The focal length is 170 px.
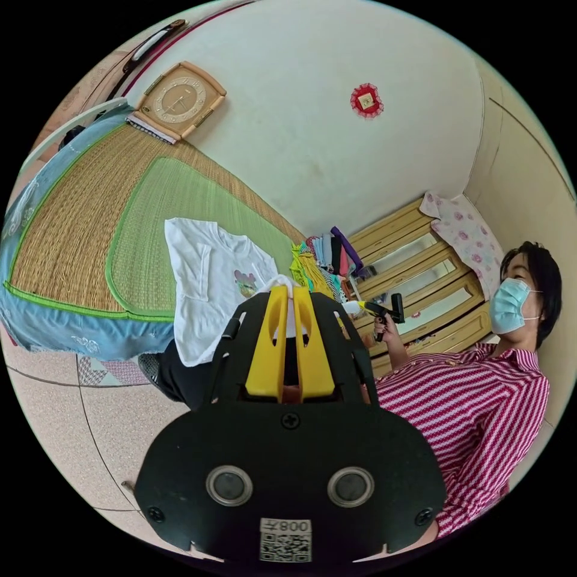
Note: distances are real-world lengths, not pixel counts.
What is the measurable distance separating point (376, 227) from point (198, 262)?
7.226ft

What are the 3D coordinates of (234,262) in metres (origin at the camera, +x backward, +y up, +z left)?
(-0.647, 0.125, 0.227)

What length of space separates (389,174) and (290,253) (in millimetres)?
1381

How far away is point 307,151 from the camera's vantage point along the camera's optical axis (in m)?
0.963

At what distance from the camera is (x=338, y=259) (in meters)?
1.723

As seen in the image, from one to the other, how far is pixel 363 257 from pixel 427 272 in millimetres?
839

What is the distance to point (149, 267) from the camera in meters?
0.340

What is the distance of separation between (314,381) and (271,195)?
1.498 metres

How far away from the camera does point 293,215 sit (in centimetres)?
156.2

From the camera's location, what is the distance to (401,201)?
173.0cm

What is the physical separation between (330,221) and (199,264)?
169.2 centimetres

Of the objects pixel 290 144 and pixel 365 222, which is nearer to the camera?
pixel 290 144

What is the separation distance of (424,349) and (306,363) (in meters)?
2.137

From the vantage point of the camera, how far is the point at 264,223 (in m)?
1.095

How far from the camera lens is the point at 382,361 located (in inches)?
64.86

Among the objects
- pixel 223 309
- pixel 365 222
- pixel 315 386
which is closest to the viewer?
pixel 315 386

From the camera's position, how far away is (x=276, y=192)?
1.252m

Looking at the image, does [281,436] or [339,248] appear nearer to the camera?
[281,436]

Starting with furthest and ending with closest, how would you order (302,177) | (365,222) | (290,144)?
(365,222) > (302,177) > (290,144)

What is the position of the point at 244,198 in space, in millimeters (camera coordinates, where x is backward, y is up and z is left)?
(-988, 632, 310)

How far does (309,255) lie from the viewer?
1348 mm

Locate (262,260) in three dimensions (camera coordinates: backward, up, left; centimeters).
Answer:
(-84.5, 17.2, 14.7)
